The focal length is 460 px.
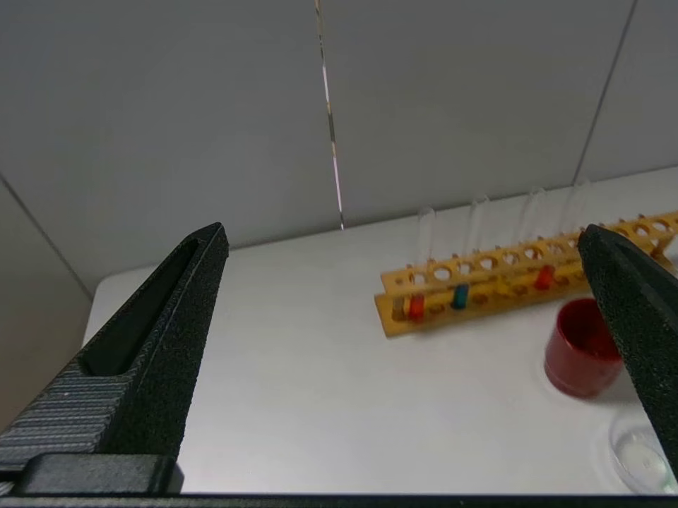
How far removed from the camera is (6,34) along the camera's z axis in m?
0.47

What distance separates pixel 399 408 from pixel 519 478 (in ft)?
0.46

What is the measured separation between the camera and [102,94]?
53.1 cm

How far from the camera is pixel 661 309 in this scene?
0.09m

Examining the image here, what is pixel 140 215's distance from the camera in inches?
26.06

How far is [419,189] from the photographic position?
724 mm

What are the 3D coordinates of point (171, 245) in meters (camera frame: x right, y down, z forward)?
(-0.254, -0.012, 0.713)

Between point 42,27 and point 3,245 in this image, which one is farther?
point 3,245

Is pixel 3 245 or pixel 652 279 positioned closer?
pixel 652 279

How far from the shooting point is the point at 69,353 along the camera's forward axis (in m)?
0.84

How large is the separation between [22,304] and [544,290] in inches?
30.58

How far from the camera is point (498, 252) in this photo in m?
0.53

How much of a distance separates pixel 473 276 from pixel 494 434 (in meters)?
0.17

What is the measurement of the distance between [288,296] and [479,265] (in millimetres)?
261

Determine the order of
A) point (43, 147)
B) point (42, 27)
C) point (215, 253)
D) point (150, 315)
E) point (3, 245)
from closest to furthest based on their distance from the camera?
1. point (150, 315)
2. point (215, 253)
3. point (42, 27)
4. point (43, 147)
5. point (3, 245)

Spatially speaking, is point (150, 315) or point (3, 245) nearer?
point (150, 315)

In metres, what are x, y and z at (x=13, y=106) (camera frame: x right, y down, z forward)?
(-0.359, -0.164, 0.522)

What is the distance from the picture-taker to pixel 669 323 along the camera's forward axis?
0.08 metres

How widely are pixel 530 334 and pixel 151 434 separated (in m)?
0.54

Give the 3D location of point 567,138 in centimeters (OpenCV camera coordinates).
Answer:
(36.6, -18.4, 70.2)

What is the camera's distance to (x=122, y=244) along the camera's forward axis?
0.69 m

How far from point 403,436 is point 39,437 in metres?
0.46

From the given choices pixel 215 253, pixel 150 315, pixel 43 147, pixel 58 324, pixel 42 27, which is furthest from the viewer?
pixel 58 324
